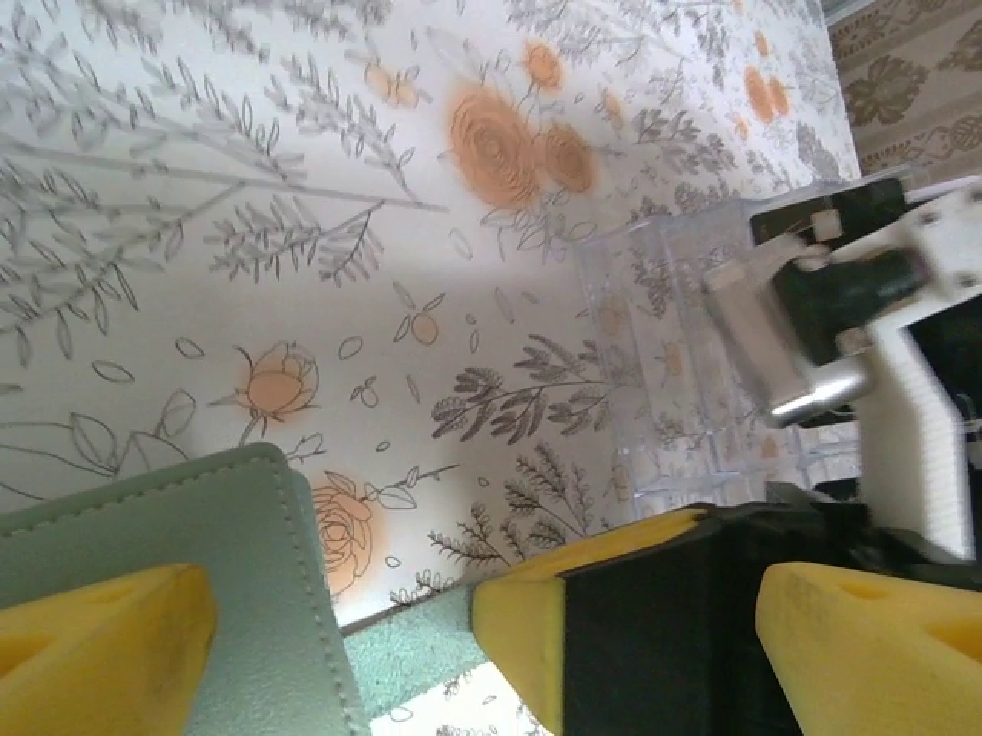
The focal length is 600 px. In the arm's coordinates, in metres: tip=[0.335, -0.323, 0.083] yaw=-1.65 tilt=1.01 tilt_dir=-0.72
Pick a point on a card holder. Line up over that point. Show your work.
Card holder: pixel (253, 537)
Spot straight below the gripper: (314, 577)
Gap right in the picture ~ -0.025 m
Gap up in the picture ~ 0.009 m
Picture right, in the arm's axes = (cos(yaw), sin(yaw)) = (cos(-1.65), sin(-1.65)) = (-0.079, -0.997)
Picture up, in the arm's axes = (-sin(yaw), cos(yaw)) = (0.997, -0.079)
Move = gap right * picture right + gap up * picture up = -0.025 * (-0.079, -0.997) + 0.009 * (0.997, -0.079) = (0.011, 0.024) m
New position = tip + move = (0.335, -0.323) + (0.011, 0.024) = (0.346, -0.299) m
Distance to move = sqrt(0.011**2 + 0.024**2) = 0.026 m
Lined up before moving (within 0.02 m)? 0.026 >= 0.02, so no
